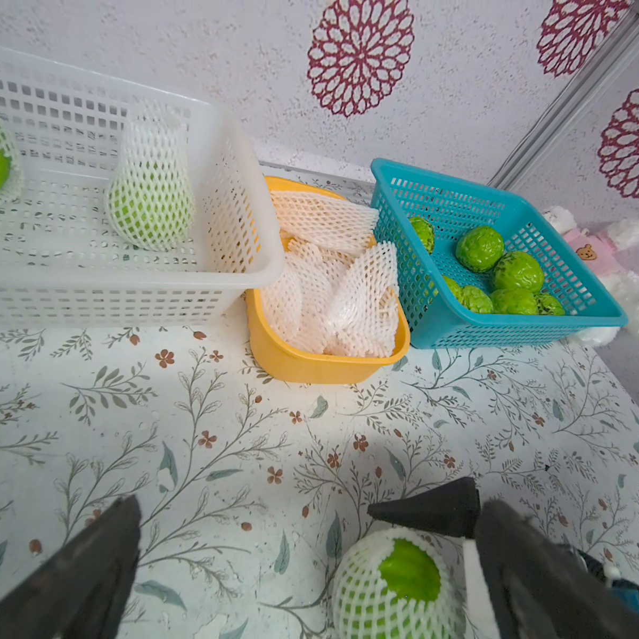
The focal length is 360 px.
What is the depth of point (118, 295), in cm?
25.6
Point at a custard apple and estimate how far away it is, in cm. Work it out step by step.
Position in the image: (392, 586)
Opposite edges: (332, 583), (453, 583)
Size in pixels = 453 - 332 = 121 px
Real size ≈ 7.6 cm
Distance from the camera = focal length * real size / size in pixels = 360 * 7.6 / 121 = 22.6 cm
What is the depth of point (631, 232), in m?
0.60
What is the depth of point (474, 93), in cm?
63.2
